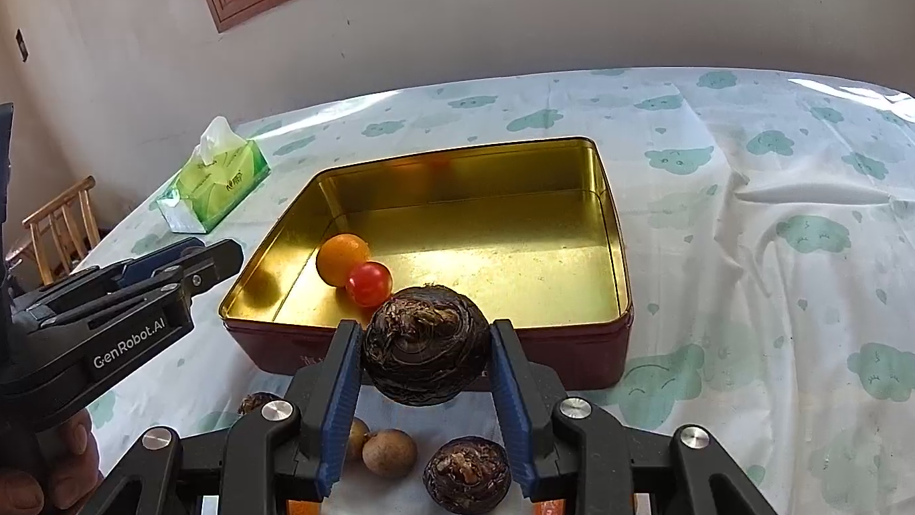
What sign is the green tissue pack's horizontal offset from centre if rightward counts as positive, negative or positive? Negative.
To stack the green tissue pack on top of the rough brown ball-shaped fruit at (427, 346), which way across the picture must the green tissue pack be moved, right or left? Right.
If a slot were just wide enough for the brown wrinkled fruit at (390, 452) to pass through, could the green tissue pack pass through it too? No.
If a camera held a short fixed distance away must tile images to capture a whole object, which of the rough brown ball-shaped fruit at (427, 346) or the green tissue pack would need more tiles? The green tissue pack.
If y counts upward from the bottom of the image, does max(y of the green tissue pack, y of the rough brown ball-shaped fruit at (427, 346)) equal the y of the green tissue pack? Yes.
